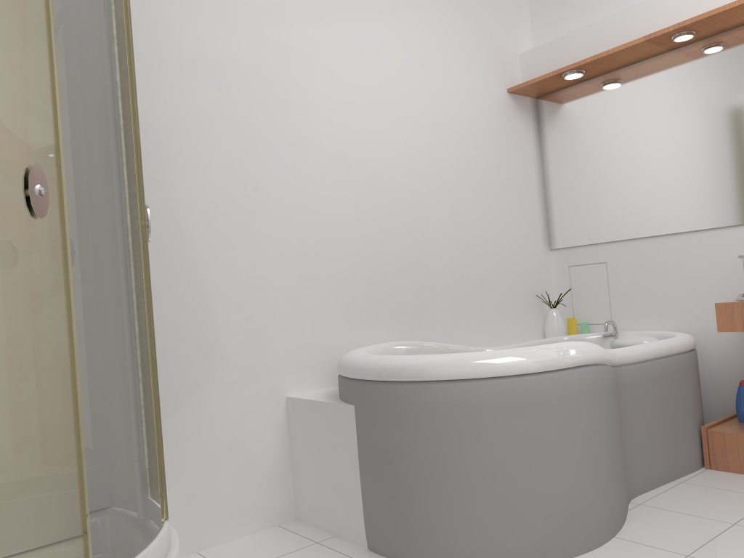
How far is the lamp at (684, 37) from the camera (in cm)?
294.1
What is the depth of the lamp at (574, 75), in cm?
335.6
